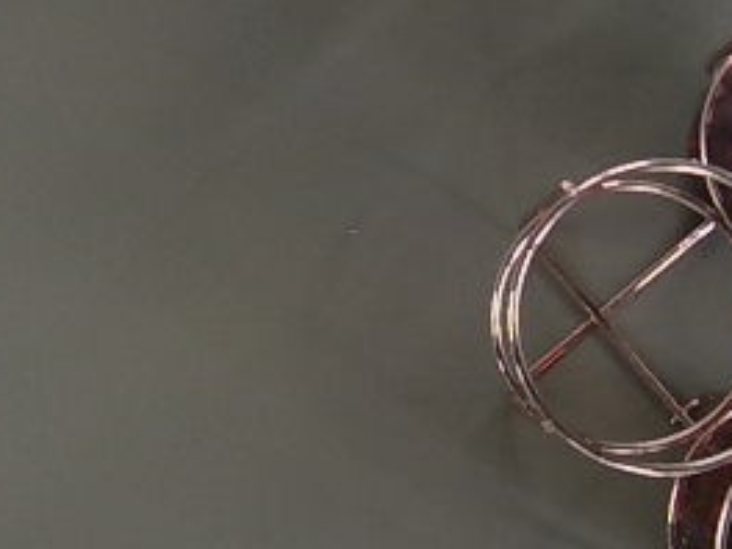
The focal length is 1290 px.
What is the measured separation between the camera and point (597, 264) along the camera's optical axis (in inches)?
18.97

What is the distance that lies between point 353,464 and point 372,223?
9.0 cm

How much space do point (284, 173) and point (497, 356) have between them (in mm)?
106

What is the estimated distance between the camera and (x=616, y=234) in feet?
1.584

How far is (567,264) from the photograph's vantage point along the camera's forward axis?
1.583 ft

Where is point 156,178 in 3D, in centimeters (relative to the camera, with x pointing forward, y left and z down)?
(49.0, 7.9, -3.6)

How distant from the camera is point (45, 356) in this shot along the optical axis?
483mm

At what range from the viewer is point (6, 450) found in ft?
1.572

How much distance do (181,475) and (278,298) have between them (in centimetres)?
7.5

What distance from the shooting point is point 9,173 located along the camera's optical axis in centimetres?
49.2

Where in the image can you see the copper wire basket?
[633,309]

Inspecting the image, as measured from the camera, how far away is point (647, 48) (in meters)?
0.490

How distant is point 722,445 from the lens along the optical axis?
18.56 inches

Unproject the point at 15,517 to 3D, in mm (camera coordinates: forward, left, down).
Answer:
(476, 129, 89)

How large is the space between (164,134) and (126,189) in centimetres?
2.6
